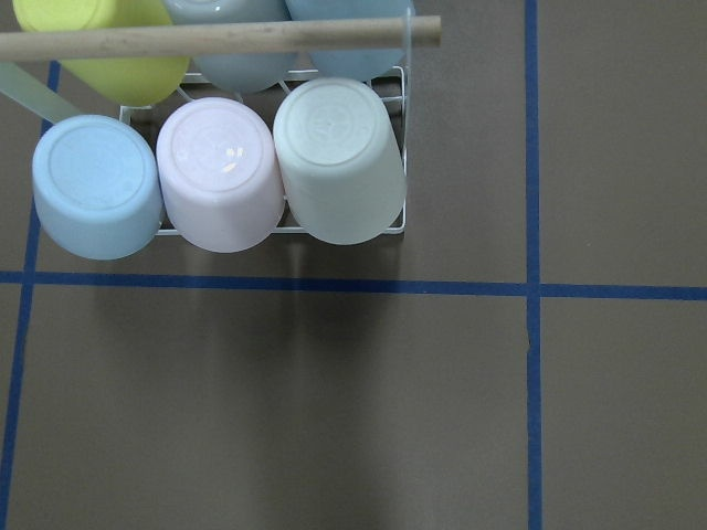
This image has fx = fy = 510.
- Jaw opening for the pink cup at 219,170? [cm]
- 5.7 cm
